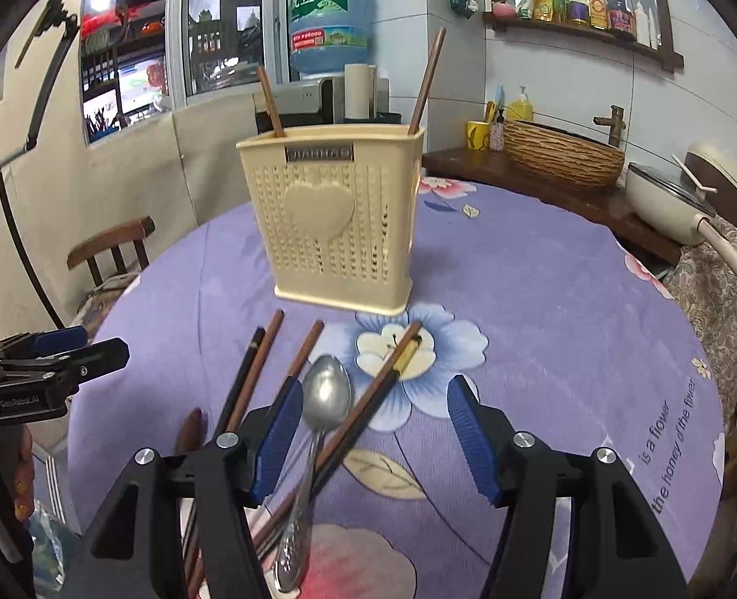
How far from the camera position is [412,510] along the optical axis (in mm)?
139

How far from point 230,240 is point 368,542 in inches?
15.95

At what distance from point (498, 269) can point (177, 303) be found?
14.56 inches

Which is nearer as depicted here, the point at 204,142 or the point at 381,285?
the point at 381,285

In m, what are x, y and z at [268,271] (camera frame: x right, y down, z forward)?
(-0.115, -0.032, 0.332)

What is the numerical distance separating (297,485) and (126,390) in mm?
187

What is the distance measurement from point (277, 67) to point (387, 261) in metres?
1.104

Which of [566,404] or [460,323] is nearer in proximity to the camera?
[566,404]

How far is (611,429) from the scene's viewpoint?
5.93 inches

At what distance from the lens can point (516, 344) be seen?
231mm

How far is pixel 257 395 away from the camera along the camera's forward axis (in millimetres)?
205

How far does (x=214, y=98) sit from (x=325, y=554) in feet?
3.718

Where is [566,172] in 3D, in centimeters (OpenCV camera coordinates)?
(49.0, -31.9, 58.0)

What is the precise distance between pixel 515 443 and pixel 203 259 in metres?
0.410

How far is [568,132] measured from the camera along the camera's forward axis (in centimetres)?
73.9

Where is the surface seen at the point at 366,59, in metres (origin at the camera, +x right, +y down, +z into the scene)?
(-0.011, -0.796, 0.762)

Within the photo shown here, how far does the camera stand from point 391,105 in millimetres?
860

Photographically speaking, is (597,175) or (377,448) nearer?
(377,448)

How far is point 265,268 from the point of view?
0.336 metres

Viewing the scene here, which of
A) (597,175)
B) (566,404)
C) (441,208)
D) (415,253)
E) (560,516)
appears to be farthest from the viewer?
(597,175)

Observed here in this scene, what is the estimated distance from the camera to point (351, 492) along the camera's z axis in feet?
0.493

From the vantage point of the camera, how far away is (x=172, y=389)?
0.673ft

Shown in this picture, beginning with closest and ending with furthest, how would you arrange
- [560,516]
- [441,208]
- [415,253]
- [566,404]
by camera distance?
[560,516] < [566,404] < [415,253] < [441,208]
